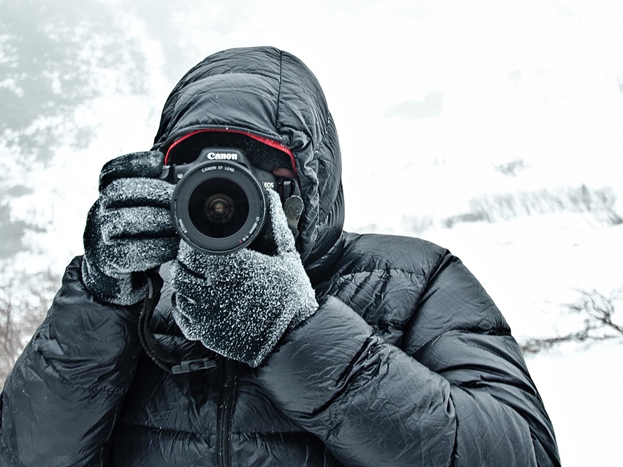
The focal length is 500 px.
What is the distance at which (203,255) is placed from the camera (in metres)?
0.46

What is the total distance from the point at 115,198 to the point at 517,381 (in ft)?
1.48

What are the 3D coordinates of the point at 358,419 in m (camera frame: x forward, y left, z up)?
(0.44, -0.04, -0.17)

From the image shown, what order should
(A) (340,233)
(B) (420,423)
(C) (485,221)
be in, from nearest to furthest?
(B) (420,423), (A) (340,233), (C) (485,221)

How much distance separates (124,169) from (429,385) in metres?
0.35

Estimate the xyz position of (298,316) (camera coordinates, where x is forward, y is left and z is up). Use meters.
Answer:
(0.48, 0.01, -0.08)

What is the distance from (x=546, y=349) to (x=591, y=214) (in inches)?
203

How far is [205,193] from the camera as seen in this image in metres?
0.47

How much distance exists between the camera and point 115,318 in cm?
48

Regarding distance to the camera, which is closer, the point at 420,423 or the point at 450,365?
the point at 420,423

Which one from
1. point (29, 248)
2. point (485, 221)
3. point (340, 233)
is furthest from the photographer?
point (29, 248)

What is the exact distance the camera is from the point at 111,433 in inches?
19.4

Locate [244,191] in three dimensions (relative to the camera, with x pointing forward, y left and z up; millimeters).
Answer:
(467, 63, 40)

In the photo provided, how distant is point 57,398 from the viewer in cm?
46

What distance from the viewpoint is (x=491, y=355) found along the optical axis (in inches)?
21.6

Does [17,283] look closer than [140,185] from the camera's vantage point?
No

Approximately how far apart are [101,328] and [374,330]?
0.30 m

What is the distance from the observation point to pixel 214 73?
622 mm

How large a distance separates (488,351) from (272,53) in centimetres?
47

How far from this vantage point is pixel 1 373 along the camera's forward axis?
154 inches

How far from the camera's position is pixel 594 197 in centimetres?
863

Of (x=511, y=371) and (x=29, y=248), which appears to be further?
(x=29, y=248)

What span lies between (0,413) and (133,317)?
185 millimetres
